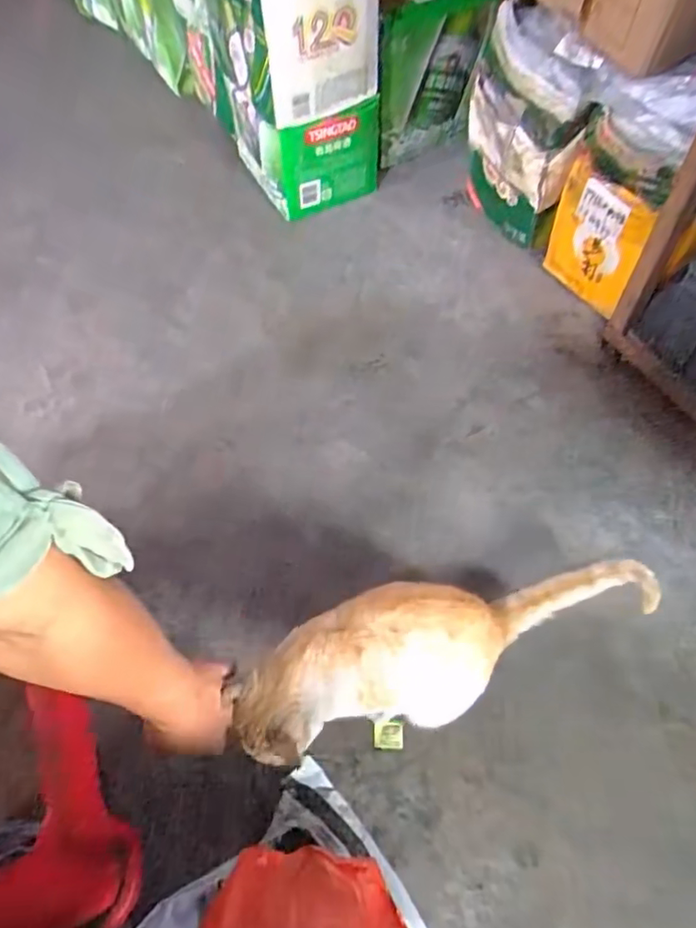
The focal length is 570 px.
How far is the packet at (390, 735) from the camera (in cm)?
71.6
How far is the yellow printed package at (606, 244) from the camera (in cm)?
100.9
